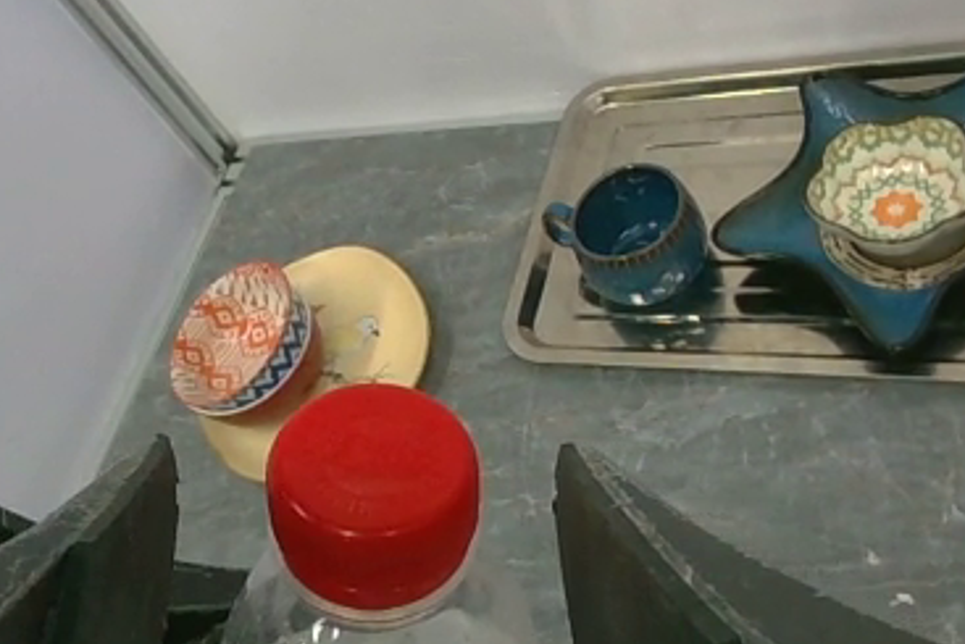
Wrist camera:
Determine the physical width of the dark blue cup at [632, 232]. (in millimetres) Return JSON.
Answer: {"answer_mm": 78}
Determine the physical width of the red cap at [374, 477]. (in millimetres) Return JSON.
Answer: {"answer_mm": 31}
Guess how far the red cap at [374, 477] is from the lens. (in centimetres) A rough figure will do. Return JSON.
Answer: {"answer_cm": 15}
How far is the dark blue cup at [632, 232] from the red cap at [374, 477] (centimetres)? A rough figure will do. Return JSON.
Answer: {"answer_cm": 58}
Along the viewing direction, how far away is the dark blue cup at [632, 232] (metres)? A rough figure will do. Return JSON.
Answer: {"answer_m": 0.70}
